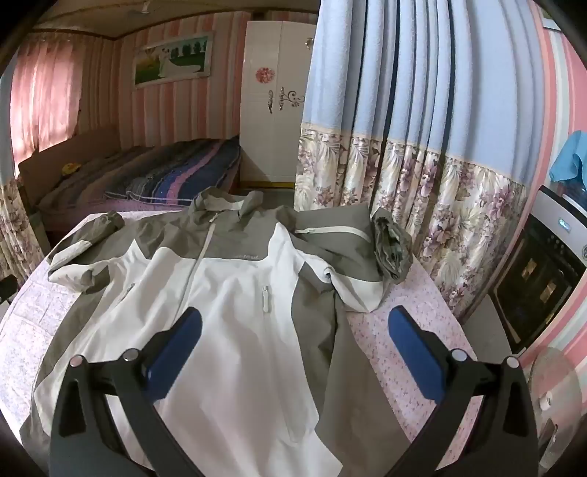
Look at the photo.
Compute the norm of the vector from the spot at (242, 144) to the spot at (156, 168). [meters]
1.17 m
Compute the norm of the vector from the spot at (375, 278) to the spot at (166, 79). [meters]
3.67 m
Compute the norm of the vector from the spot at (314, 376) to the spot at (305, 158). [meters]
0.58 m
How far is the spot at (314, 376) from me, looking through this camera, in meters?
0.23 m
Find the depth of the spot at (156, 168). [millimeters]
1620 mm
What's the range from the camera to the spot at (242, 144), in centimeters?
250 cm
